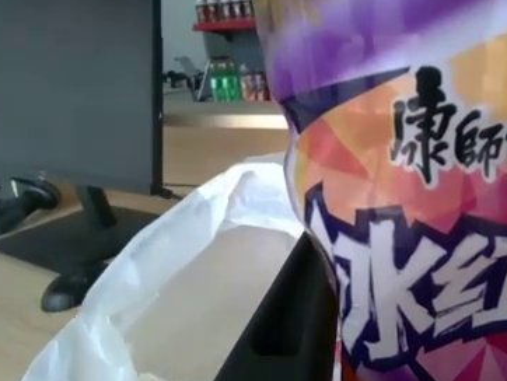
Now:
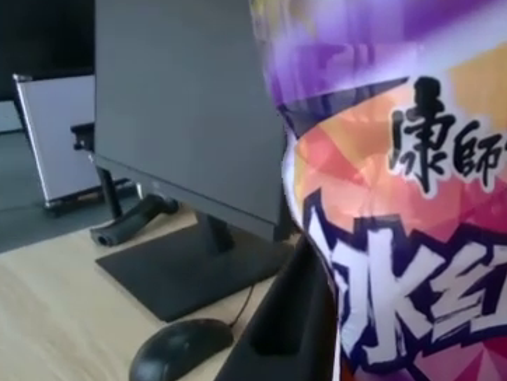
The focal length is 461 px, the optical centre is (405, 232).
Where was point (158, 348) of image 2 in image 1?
[61, 282]
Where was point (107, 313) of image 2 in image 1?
[4, 277]
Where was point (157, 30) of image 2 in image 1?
[33, 45]
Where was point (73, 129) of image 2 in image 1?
out of view
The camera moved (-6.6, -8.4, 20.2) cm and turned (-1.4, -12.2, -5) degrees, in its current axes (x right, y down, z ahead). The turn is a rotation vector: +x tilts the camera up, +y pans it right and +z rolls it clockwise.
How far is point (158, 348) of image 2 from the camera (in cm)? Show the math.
In image 1: (61, 282)
Lens distortion: small
Without the rotation = (61, 282) rotated by (1.4, 12.2, 5) degrees = (193, 243)
Shift in y = 243 − 348 = -105 px
Pixels from centre = 243 − 232 = 11 px
Depth = (focal length × move down − pixels from centre × move ahead) / shift = (461 × (-8.4) − 11 × 20.2) / (-105) = (-3872.4 − 222.2) / (-105) = -4094.6 / (-105) = 39.0 cm
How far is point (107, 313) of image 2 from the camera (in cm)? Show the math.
In image 1: (4, 277)
Lens distortion: small
Without the rotation = (4, 277) rotated by (1.4, 12.2, 5) degrees = (150, 234)
Shift in y = 234 − 313 = -79 px
Pixels from centre = 234 − 232 = 2 px
Depth = (focal length × move down − pixels from centre × move ahead) / shift = (461 × (-8.4) − 2 × 20.2) / (-79) = (-3872.4 − 40.4) / (-79) = -3912.8 / (-79) = 49.5 cm
